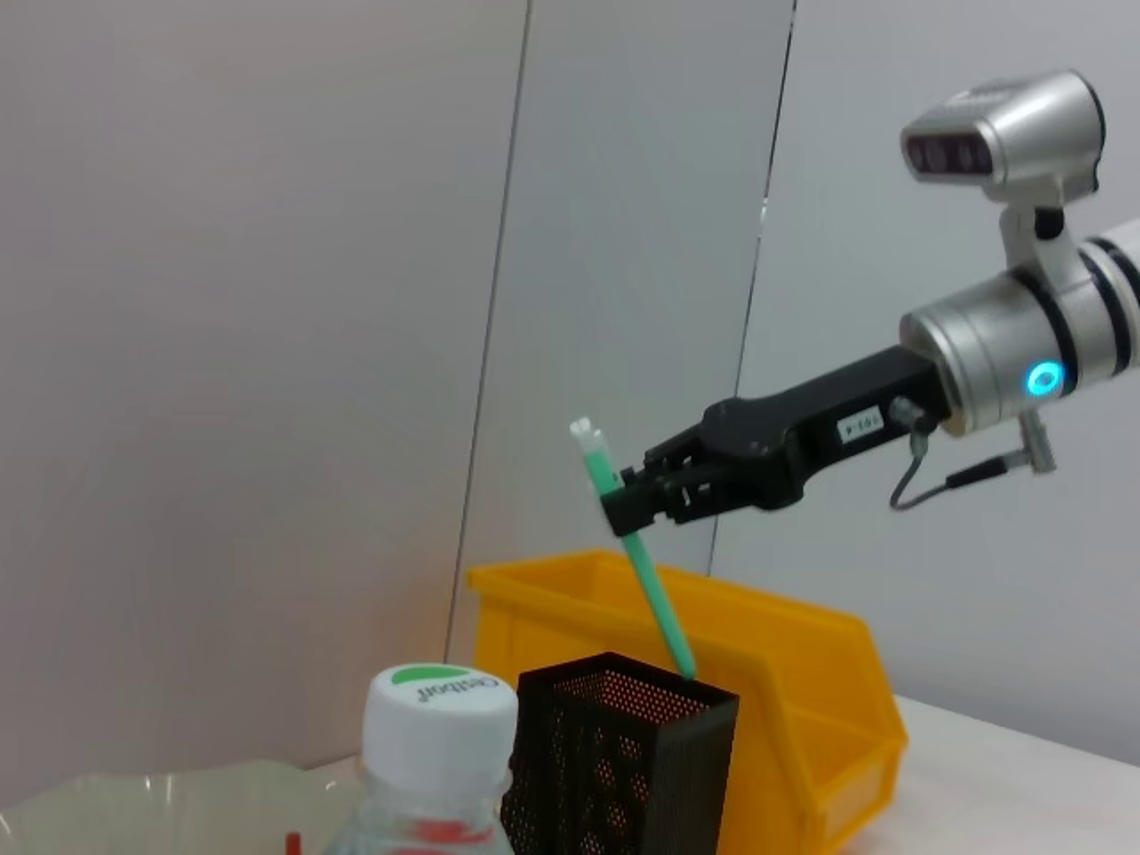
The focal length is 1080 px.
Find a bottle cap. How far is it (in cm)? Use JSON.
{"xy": [437, 720], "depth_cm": 21.6}
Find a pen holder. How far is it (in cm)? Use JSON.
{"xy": [624, 743], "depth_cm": 43.3}
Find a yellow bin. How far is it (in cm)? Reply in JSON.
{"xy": [822, 738], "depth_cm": 62.0}
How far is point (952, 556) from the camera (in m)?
0.946
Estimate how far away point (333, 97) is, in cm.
53.9
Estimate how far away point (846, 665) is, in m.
0.619
